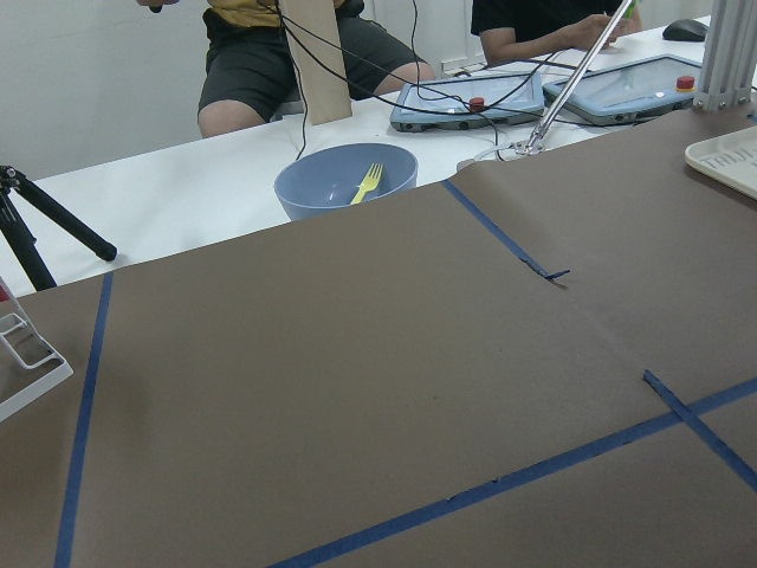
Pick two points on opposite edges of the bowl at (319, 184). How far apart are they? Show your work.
Real size: about 19.3 cm
Edges: (277, 194), (414, 156)
Size in pixels = sqrt((414 - 277)^2 + (194 - 156)^2) = 142 px
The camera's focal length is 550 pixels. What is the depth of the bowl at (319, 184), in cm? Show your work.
Depth = focal length * real size / size in pixels = 550 * 19.3 / 142 = 74.8 cm
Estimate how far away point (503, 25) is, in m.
1.52
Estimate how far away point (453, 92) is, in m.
1.13
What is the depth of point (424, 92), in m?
1.15
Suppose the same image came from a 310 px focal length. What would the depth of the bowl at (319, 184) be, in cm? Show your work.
Depth = focal length * real size / size in pixels = 310 * 19.3 / 142 = 42.1 cm
